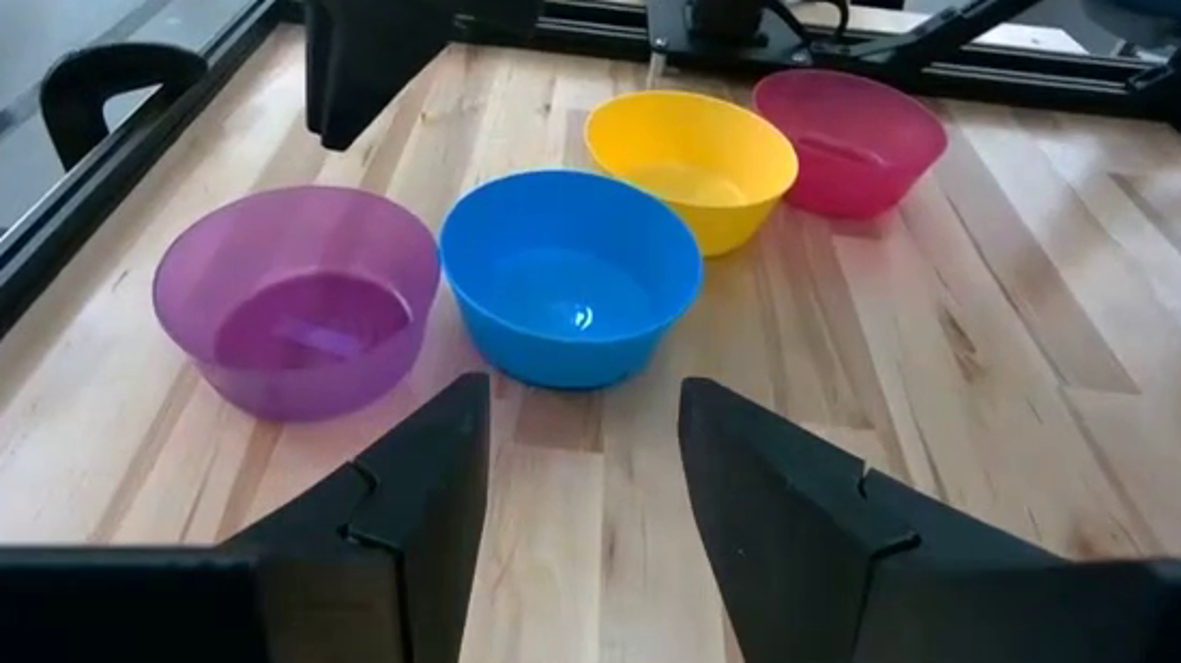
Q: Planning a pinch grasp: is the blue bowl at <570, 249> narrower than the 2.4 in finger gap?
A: No.
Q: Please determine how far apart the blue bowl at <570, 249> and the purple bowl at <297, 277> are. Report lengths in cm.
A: 14.3 cm.
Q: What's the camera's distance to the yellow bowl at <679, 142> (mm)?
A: 448 mm.
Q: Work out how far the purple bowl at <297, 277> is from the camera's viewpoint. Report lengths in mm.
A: 356 mm.
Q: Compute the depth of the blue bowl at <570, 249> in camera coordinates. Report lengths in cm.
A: 37.5 cm.
